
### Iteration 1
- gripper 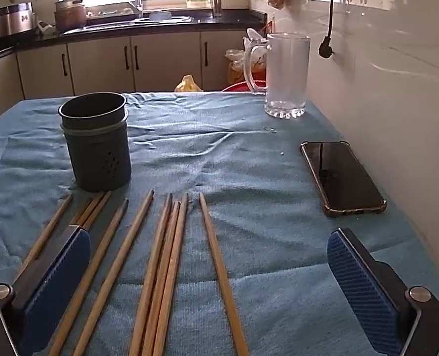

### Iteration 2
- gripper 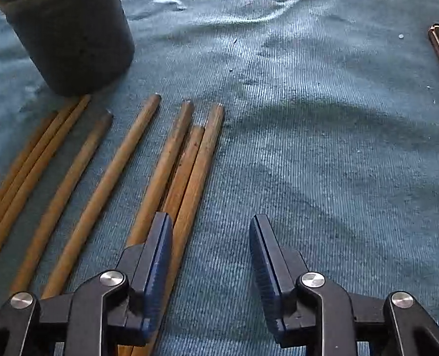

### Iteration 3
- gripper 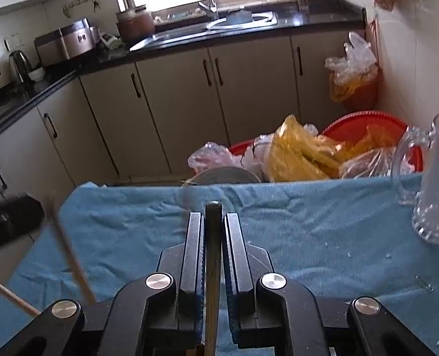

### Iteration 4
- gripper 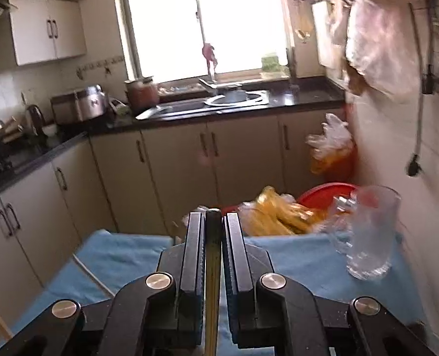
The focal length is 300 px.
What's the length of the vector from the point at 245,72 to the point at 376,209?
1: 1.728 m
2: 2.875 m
1

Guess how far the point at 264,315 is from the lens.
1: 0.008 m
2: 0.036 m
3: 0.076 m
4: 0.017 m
3

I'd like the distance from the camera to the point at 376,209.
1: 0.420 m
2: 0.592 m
1

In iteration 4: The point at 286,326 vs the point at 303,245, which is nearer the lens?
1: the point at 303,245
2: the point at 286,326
2

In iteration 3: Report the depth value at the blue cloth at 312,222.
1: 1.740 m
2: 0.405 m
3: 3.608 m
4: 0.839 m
2

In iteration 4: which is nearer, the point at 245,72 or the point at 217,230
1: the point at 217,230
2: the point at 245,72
1

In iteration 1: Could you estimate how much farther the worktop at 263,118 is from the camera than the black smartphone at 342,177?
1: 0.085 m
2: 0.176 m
2

